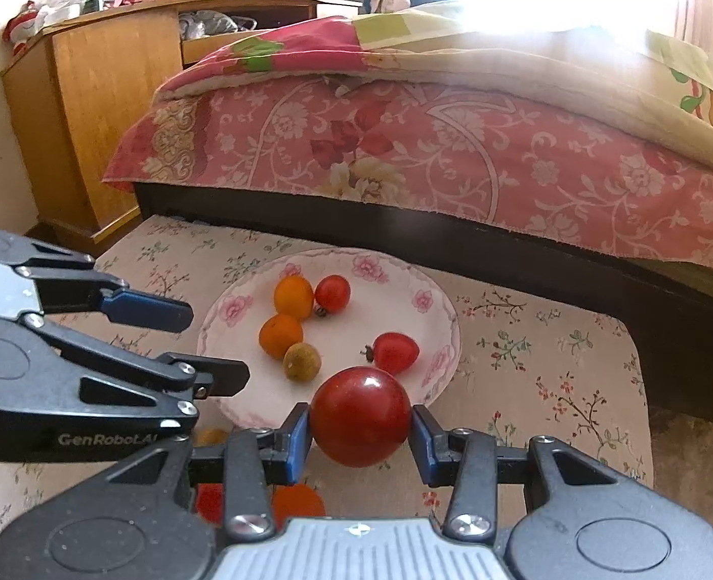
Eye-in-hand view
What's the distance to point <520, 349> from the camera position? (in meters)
Point <520, 349> sits 0.269 meters from the camera.
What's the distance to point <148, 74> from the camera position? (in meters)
Point <148, 74> sits 0.691 meters from the camera.
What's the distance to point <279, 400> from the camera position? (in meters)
Point <279, 400> sits 0.240 meters from the camera.
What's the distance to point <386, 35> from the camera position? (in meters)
Point <386, 35> sits 0.286 meters from the camera.
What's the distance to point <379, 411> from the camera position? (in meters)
Point <379, 411> sits 0.119 meters from the camera.
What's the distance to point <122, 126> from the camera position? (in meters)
Point <122, 126> sits 0.688 meters from the camera.
